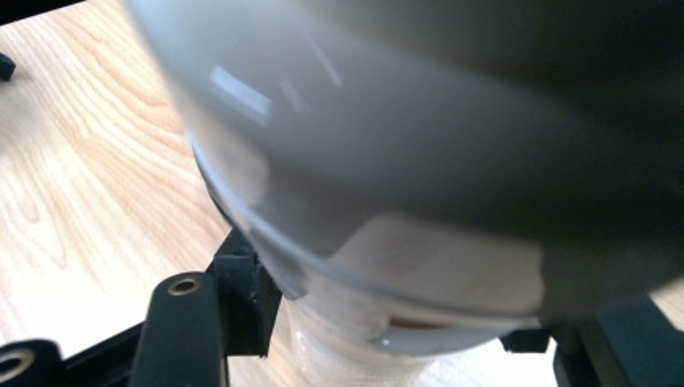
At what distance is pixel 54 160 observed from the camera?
0.281 metres

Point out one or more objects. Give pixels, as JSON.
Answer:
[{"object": "container", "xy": [420, 162]}]

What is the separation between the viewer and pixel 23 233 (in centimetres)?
24.5

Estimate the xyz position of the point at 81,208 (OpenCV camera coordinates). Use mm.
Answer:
(-193, 11, 259)

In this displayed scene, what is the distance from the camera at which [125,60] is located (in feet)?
1.170

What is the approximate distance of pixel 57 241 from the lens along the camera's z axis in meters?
0.243

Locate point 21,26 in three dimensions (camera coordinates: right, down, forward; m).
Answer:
(-0.341, -0.180, 0.374)

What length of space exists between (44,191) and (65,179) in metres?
0.015

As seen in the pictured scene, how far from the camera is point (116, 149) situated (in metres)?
0.293

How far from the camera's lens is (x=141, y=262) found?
240 mm

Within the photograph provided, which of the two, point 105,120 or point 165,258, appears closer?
point 165,258

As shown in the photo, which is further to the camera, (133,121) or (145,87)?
(145,87)

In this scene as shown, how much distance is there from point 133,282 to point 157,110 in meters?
0.165

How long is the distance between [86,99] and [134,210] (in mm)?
144

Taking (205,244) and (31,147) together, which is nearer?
(205,244)

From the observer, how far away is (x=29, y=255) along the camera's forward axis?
23.6cm

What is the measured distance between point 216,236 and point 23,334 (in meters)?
0.123

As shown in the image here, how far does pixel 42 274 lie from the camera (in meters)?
0.230
